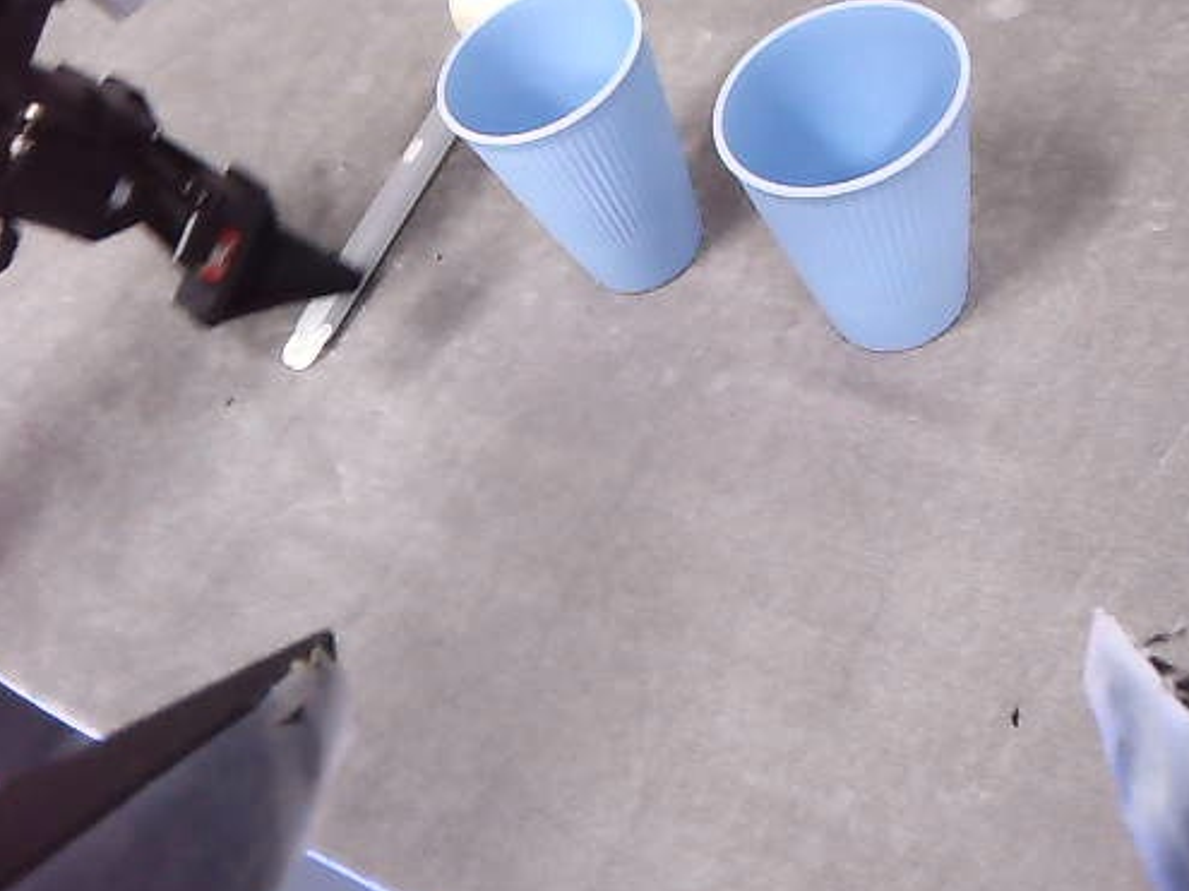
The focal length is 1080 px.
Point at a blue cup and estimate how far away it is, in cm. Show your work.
Location: (841, 116)
Edges: (841, 3), (841, 332)
Span in pixels = 332 - 3 = 329 px
Physical span: about 11.4 cm
Depth = focal length * physical span / span in pixels = 1080 * 11.4 / 329 = 37.4 cm
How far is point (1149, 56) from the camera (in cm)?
44.5
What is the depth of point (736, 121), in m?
0.359
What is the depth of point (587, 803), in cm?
36.8
